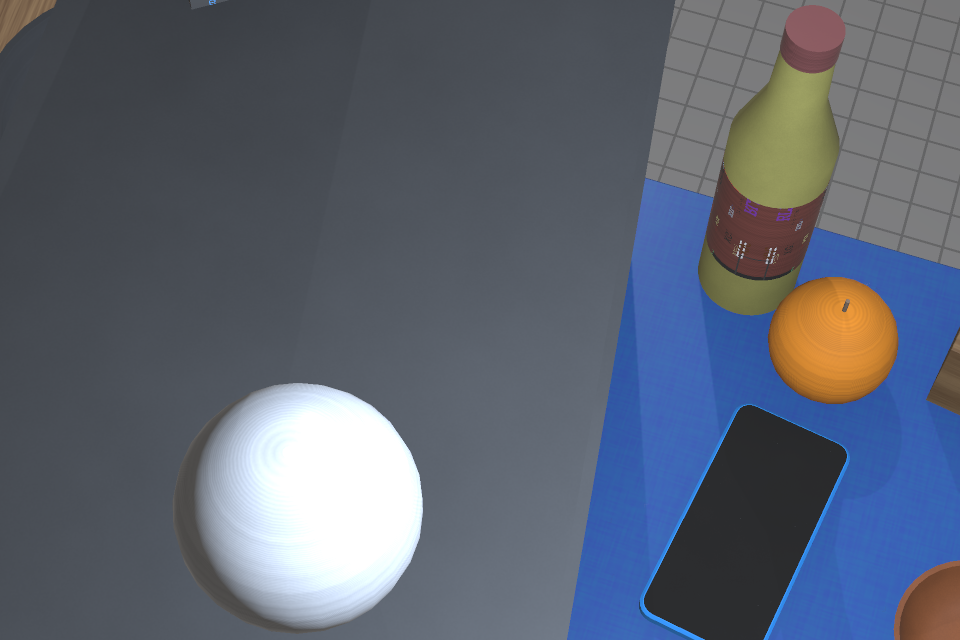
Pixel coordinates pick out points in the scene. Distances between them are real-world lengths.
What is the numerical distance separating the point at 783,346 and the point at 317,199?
0.458m

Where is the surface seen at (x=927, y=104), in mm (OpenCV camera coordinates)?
(575, -277, 2266)

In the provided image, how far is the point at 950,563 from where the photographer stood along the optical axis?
0.955m

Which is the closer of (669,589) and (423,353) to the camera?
(423,353)

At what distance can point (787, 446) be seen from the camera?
1009mm

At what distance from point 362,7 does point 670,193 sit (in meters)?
0.489

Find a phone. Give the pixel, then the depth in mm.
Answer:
[745,529], 982 mm

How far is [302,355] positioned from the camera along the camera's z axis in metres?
0.572

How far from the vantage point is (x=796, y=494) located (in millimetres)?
994

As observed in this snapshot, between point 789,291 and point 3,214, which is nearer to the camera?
point 3,214

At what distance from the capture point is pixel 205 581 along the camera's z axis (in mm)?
488

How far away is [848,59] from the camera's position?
230.1 cm

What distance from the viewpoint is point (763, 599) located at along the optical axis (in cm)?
96.2

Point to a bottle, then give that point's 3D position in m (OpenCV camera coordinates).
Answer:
(775, 172), at (0.157, -0.079, 0.939)

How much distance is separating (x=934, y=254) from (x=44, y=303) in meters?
1.719

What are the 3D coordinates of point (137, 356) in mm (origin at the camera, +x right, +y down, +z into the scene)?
(-111, 12, 571)

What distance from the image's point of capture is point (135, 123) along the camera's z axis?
61.8 centimetres

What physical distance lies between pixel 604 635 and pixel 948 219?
1.353 metres

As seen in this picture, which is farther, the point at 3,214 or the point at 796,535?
the point at 796,535
